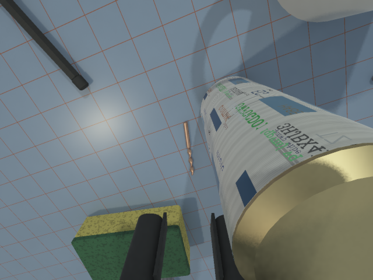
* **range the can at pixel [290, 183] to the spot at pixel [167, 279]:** 27.3 cm
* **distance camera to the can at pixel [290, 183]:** 3.9 cm
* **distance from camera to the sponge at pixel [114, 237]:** 18.3 cm
